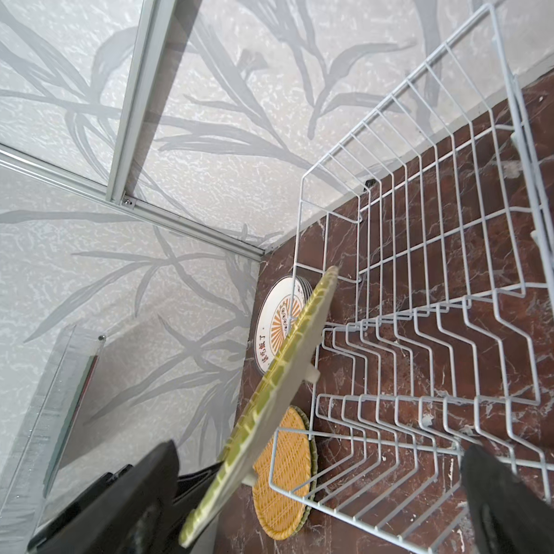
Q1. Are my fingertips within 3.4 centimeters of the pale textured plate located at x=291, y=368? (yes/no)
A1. no

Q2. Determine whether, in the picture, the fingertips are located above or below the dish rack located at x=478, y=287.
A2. below

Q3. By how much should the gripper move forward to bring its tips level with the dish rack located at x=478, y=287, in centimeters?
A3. about 25.7 centimeters

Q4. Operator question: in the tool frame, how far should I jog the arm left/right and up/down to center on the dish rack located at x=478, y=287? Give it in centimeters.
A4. right 18.6 centimeters; down 8.1 centimeters

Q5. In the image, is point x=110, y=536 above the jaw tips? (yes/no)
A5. no

